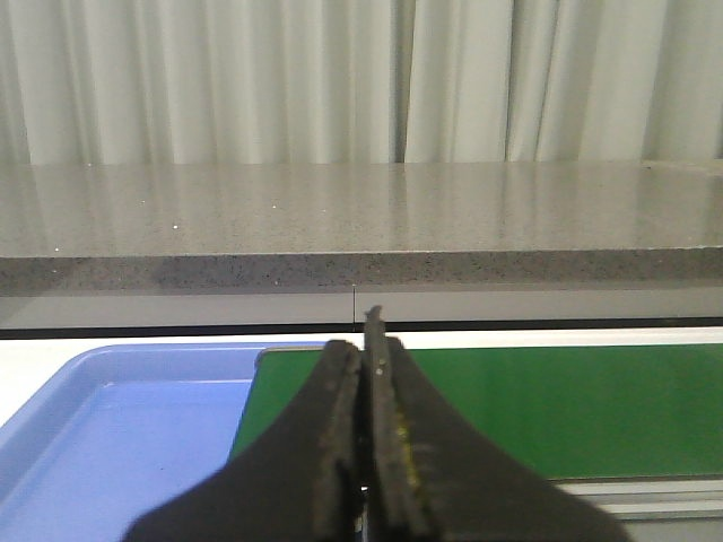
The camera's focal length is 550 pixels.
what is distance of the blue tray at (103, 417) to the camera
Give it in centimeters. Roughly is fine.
47
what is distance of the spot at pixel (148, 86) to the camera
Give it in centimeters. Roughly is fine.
112
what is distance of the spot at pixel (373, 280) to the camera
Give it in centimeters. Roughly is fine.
62
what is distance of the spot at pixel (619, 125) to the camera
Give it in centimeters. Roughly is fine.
117
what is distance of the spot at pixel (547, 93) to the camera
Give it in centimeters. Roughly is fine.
114
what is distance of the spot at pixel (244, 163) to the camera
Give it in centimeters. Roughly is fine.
120
